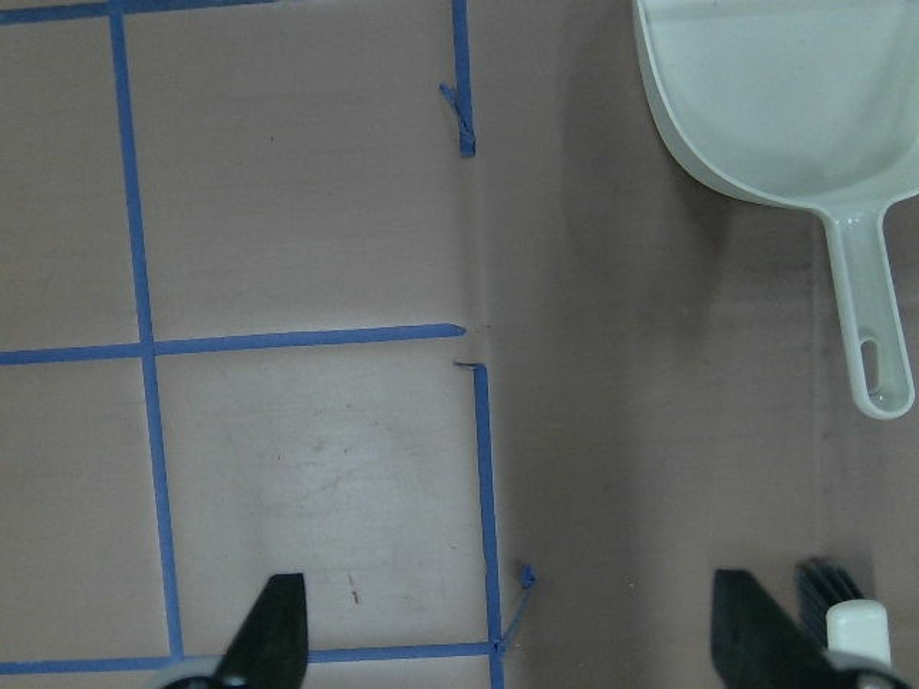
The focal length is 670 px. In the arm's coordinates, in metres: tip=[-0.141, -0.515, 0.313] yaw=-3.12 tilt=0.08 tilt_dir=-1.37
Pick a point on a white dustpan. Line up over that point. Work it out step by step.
White dustpan: at (783, 101)
Where the gripper would land: (490, 411)
Gap right in the image ≈ 0.208 m
Gap up in the image ≈ 0.214 m
Image right, in the arm's axes = (cos(yaw), sin(yaw)) = (cos(-3.12), sin(-3.12)) = (-1.000, -0.022)
Image up, in the arm's axes = (-sin(yaw), cos(yaw)) = (0.022, -1.000)
Move = gap right * image right + gap up * image up = 0.208 * (-1.000, -0.022) + 0.214 * (0.022, -1.000) = (-0.203, -0.219) m
Goal = tip + move = (-0.141, -0.515) + (-0.203, -0.219) = (-0.344, -0.734) m
Length of the move = sqrt((-0.203)^2 + (-0.219)^2) = 0.299 m
Lined up to begin with (within 0.02 m)? 0.299 >= 0.02, so no
